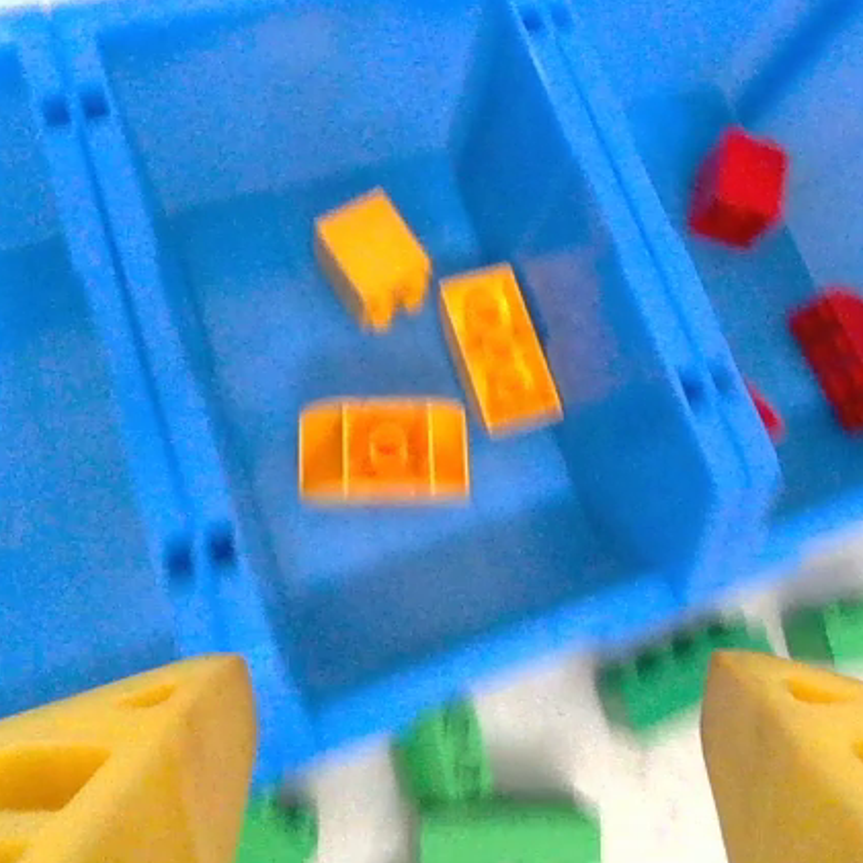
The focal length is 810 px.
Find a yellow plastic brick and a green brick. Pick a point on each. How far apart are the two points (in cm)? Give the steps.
Yellow plastic brick: pixel (497, 353), depth ≈ 33.0 cm
Green brick: pixel (648, 687), depth ≈ 29.5 cm
Gap in the image plane ≈ 13.6 cm
Depth gap = 33.0 − 29.5 = 3.5 cm
Straight-line distance = √(gap in the image plane² + depth gap²) = √(13.6² + 3.5²) = 14.0 cm
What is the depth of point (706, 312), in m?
0.250
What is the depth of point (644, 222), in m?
0.255
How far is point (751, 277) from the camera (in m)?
0.385
